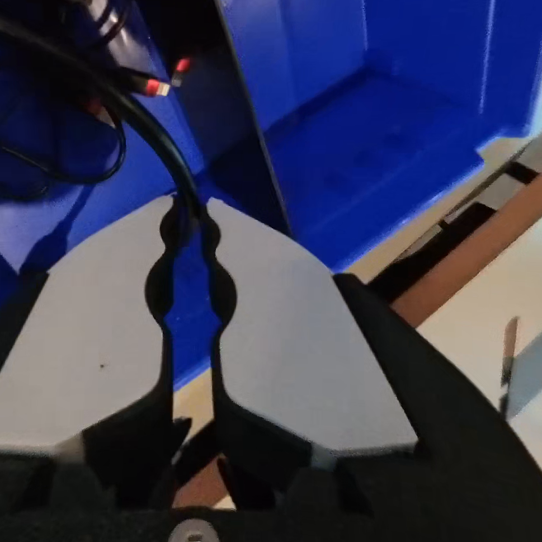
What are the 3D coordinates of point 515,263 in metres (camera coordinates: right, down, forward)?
(0.225, -0.012, 0.478)

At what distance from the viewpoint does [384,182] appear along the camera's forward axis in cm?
25.3

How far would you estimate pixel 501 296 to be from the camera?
19.89 inches

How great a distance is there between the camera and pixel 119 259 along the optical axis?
95 mm

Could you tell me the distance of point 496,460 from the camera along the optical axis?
69mm

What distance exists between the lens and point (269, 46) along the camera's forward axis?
0.818 feet

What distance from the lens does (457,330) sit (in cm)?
48.6

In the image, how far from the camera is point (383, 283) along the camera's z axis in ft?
1.554

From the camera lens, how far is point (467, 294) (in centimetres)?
45.0

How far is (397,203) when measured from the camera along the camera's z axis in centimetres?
24.2
